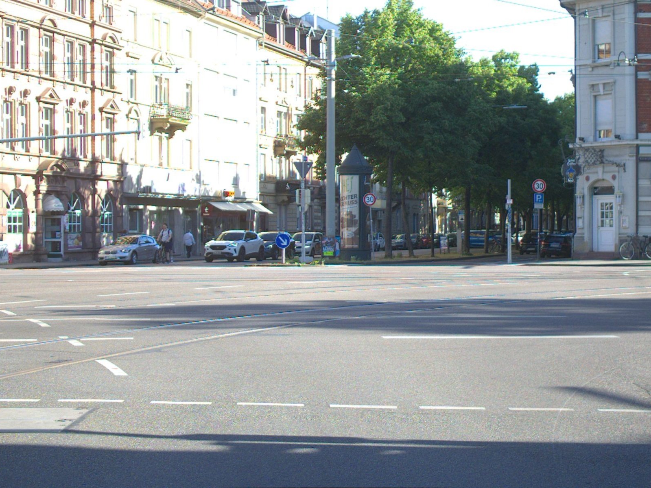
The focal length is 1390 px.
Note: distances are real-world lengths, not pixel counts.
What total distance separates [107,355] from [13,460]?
251 inches

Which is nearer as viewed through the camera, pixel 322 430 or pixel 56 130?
pixel 322 430

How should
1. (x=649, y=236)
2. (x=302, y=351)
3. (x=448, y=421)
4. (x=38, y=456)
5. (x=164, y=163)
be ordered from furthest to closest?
(x=164, y=163) → (x=649, y=236) → (x=302, y=351) → (x=448, y=421) → (x=38, y=456)

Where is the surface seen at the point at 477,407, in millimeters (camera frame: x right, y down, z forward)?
(1204, 1287, 11056)

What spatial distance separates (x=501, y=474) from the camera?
829cm

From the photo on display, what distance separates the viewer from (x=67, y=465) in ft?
27.2

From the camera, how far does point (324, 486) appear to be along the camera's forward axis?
789 cm

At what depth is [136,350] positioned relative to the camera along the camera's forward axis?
15087 millimetres

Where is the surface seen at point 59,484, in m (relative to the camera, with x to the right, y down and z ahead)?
(-1.48, 1.33, 7.75)

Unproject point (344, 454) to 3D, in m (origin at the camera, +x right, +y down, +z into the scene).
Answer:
(0.12, 1.33, 8.89)

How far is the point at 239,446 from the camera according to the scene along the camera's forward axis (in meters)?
9.01

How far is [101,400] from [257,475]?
3.14 m

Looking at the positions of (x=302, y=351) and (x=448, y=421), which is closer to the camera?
(x=448, y=421)

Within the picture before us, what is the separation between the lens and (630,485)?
8015 millimetres

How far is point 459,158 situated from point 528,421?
6778 centimetres

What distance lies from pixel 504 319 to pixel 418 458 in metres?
11.4

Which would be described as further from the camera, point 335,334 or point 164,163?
point 164,163

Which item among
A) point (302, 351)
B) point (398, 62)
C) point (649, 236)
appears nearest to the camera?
point (302, 351)

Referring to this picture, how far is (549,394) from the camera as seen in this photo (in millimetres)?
11944

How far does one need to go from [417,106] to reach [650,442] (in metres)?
60.3

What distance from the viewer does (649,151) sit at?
5739 centimetres

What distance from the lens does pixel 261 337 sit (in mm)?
16823

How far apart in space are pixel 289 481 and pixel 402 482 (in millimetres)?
643
